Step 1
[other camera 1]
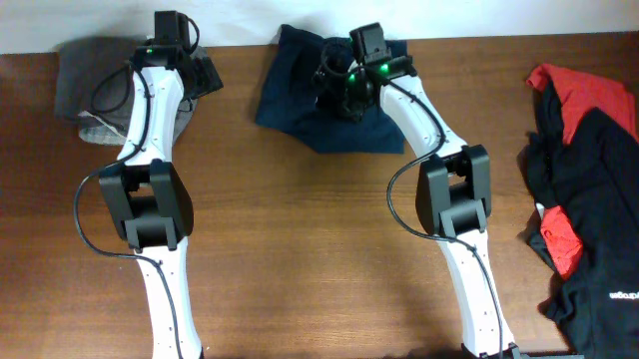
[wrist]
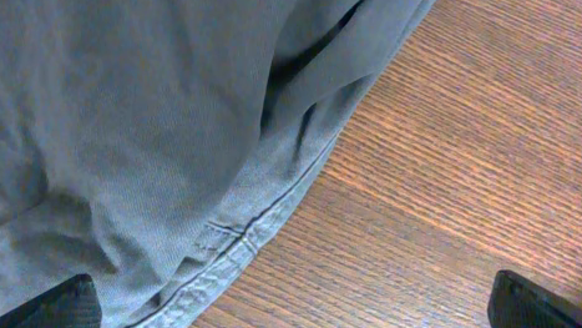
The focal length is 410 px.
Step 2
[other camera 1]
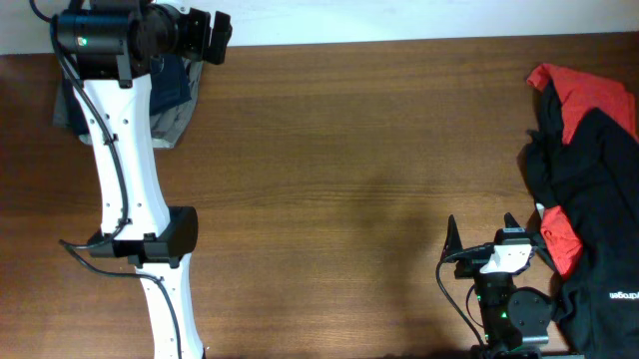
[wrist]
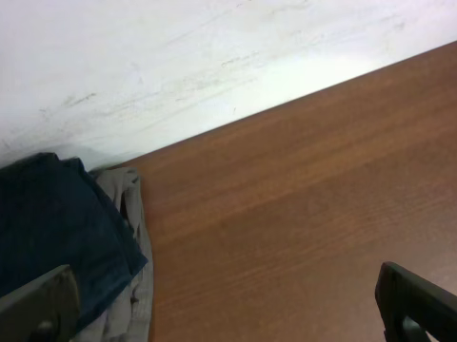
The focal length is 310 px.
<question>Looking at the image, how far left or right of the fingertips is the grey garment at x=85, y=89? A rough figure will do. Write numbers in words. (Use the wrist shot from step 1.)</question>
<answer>left by six centimetres</answer>
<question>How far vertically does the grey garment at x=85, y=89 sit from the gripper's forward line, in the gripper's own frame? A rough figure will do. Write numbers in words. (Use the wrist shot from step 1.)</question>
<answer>up by four centimetres</answer>
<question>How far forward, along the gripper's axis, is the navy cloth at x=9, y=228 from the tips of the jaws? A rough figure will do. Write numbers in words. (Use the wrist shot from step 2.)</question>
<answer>twenty-five centimetres</answer>
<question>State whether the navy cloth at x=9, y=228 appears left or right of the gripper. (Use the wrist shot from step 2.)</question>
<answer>left</answer>
